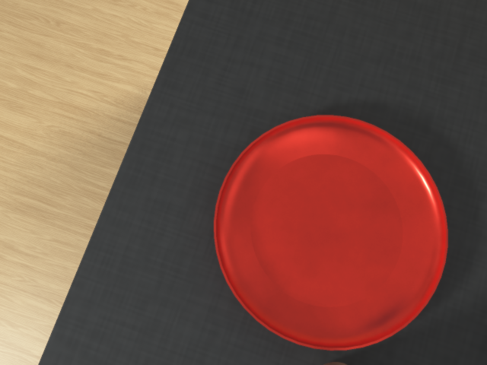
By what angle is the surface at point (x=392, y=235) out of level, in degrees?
0
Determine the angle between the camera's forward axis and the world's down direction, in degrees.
11
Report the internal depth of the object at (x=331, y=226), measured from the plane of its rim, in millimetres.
18
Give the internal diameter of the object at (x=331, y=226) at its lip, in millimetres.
204
